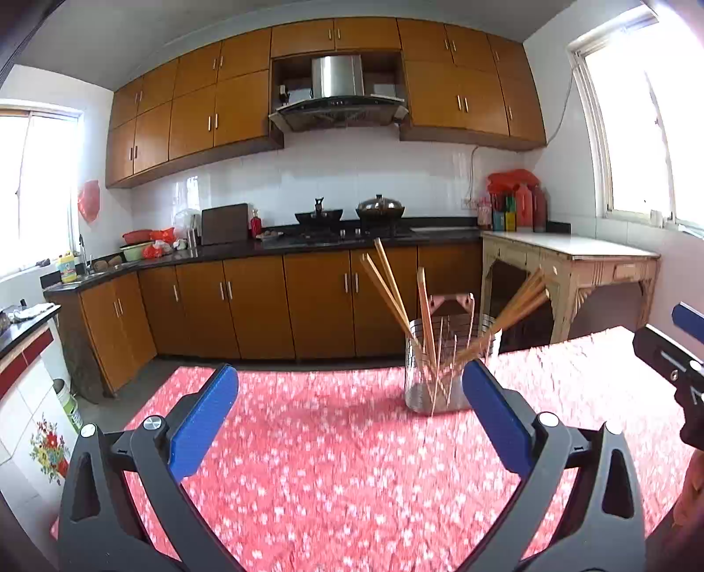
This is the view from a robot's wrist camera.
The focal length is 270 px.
- Depth reading at the surface at 408,300? Measure in cm. Round it.
= 156
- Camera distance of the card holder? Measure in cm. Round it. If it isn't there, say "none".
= none
